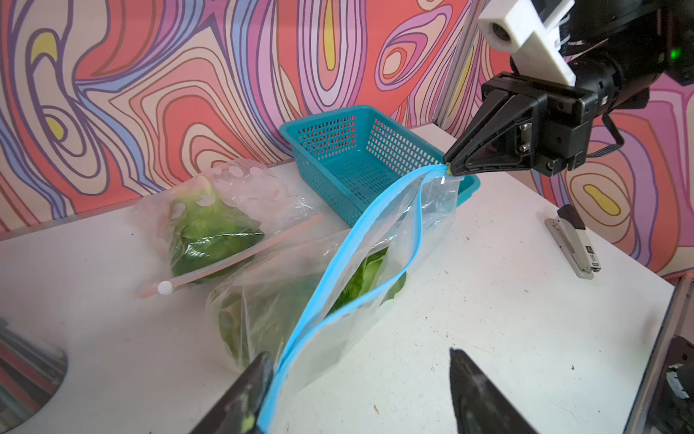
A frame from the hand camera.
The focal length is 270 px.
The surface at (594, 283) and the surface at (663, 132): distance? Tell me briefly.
The 3D distance between the surface at (594, 283) and the surface at (663, 132) comes to 32.6 cm.

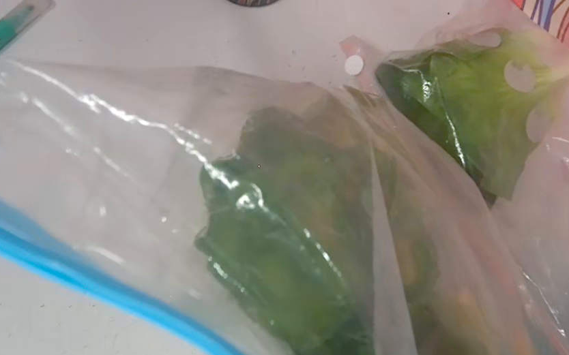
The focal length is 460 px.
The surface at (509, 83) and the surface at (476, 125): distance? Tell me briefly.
The 3D distance between the surface at (509, 83) and the surface at (476, 125) comes to 4.3 cm.

